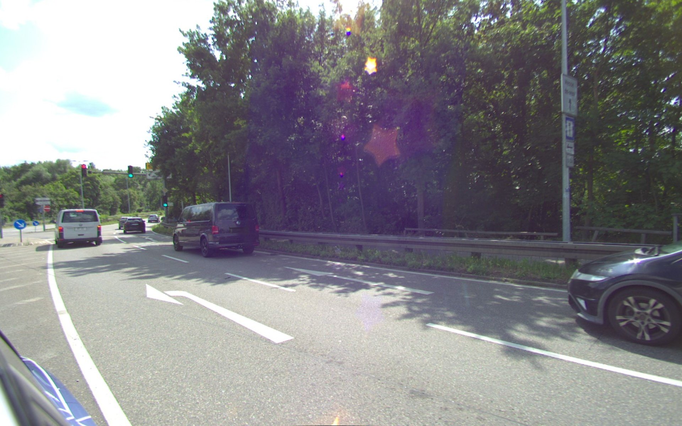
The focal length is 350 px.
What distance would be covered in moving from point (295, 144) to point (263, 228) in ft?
16.1

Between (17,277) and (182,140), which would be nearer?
(17,277)

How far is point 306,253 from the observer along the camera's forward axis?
12.6 metres

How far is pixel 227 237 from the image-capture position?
11762 millimetres

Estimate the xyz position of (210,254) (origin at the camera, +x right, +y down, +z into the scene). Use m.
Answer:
(-4.35, 1.44, 12.31)

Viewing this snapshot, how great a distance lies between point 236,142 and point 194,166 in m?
11.1

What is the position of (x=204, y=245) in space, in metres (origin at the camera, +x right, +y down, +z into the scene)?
(-4.63, 1.15, 12.47)

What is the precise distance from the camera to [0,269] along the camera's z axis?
10967mm

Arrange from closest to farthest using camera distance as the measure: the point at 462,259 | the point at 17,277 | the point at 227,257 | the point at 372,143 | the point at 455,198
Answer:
1. the point at 462,259
2. the point at 17,277
3. the point at 227,257
4. the point at 455,198
5. the point at 372,143

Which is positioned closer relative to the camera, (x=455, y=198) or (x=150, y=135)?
(x=455, y=198)

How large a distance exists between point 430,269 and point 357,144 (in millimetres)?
8311

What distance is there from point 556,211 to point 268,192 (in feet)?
61.8

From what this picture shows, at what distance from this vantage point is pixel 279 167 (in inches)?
693

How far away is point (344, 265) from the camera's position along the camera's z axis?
414 inches

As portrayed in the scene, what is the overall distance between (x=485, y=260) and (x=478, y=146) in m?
9.23

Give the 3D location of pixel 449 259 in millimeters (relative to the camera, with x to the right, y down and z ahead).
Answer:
(2840, 1168, 8874)

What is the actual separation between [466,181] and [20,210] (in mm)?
89447

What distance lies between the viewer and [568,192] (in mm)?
11241

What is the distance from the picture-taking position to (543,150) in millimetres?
13012

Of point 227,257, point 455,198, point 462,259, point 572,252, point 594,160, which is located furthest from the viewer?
point 455,198

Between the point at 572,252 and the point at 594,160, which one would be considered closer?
the point at 572,252

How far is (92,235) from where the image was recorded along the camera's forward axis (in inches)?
725

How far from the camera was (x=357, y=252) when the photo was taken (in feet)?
36.0
